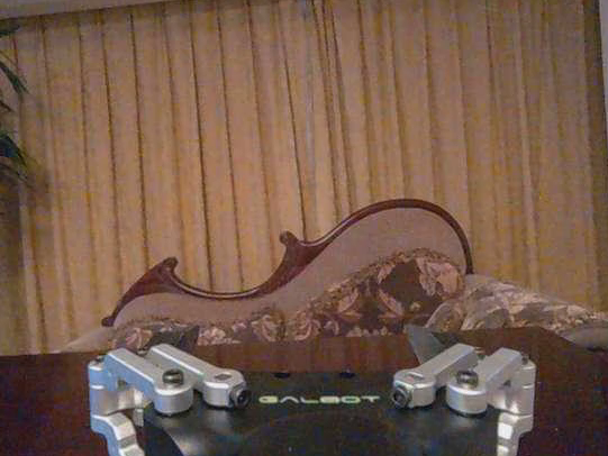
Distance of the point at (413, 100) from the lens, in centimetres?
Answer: 252.2
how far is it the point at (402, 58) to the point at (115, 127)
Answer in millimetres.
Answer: 1705
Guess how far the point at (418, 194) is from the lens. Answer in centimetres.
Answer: 253.0
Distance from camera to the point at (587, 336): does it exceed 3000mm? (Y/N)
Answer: N
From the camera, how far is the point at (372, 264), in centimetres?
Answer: 177.1
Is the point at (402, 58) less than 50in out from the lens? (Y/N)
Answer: N
